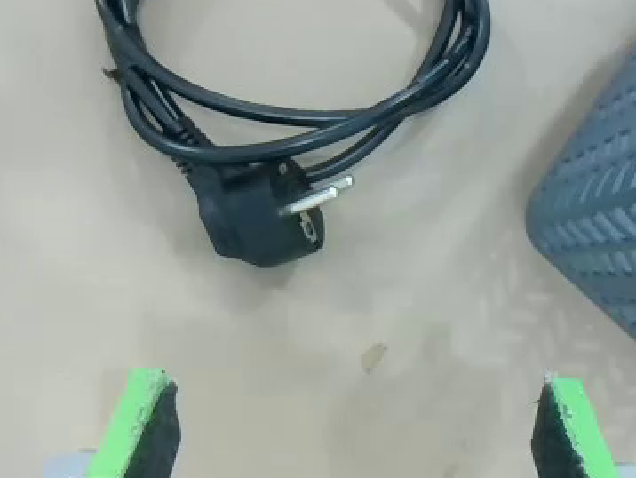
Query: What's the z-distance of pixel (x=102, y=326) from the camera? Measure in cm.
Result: Approximately 24.1 cm
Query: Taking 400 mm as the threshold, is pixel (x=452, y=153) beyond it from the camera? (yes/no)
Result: No
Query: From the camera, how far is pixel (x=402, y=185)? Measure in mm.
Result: Approximately 257 mm
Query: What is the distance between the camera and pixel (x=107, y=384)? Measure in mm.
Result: Approximately 240 mm
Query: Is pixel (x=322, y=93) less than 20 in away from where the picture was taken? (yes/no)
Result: Yes
